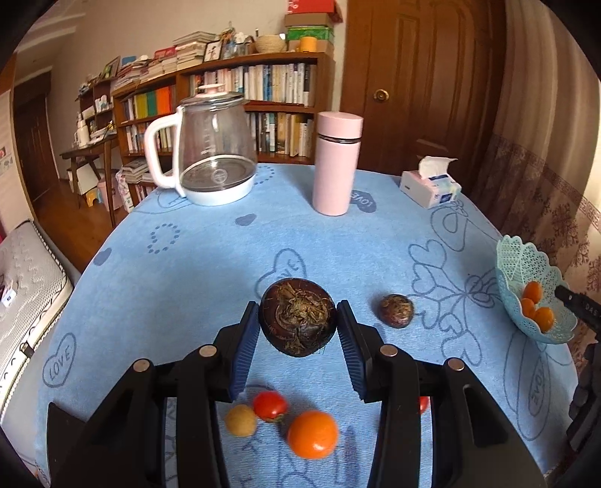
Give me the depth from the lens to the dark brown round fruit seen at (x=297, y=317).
105 mm.
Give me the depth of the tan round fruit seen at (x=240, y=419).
132 mm.
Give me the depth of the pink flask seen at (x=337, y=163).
316 mm.
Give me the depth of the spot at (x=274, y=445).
130 mm.
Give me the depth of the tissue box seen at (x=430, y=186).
395 mm.
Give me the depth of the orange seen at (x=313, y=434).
121 mm.
